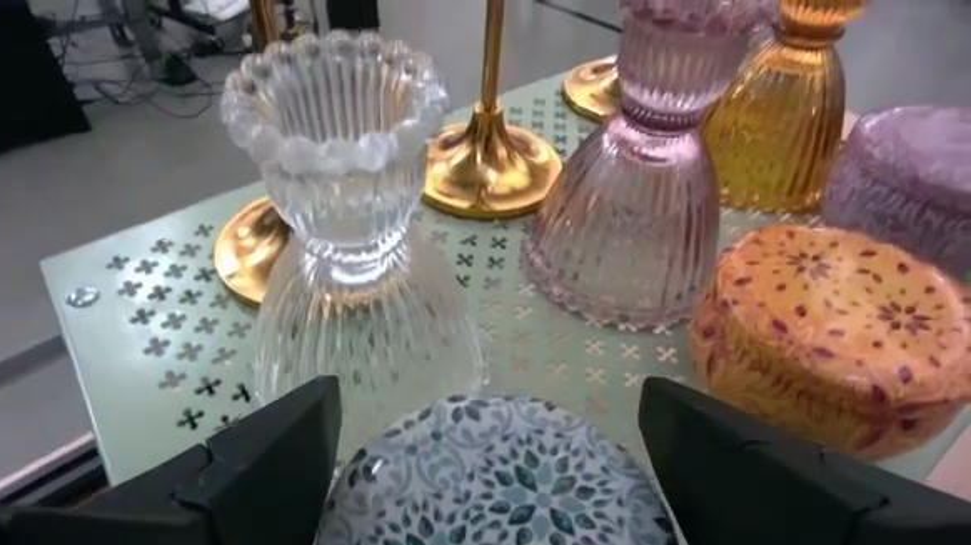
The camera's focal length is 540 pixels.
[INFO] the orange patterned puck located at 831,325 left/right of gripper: right
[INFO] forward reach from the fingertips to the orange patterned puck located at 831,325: 1.9 cm
